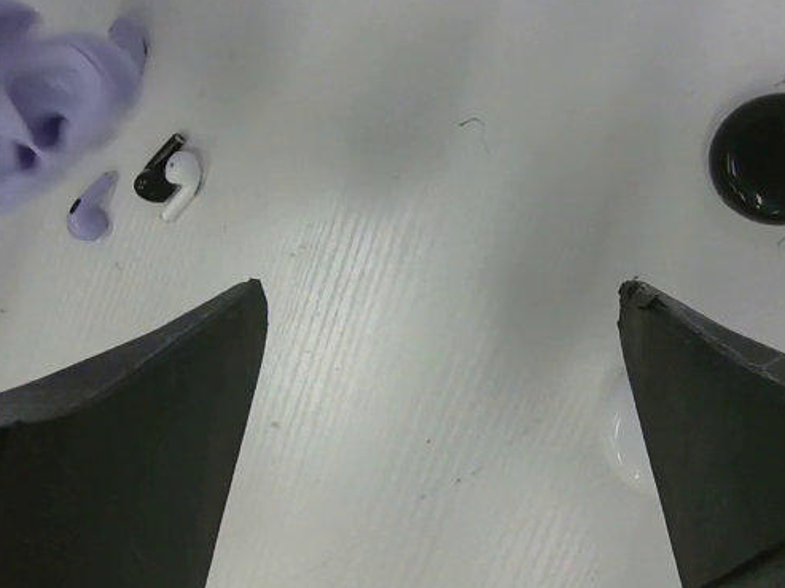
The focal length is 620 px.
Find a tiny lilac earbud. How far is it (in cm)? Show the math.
Location: (86, 217)
Endpoints: (86, 241), (93, 184)
Size in the image = √((93 - 86)² + (241 - 184)²) = 57 px
Physical size ≈ 2.6 cm
Distance = focal length × physical size / size in the image = 620 × 2.6 / 57 = 28.3 cm
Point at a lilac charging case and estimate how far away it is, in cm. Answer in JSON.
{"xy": [26, 101], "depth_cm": 12.5}
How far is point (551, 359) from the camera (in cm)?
25.5
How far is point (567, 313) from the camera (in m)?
0.254
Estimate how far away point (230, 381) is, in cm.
12.3
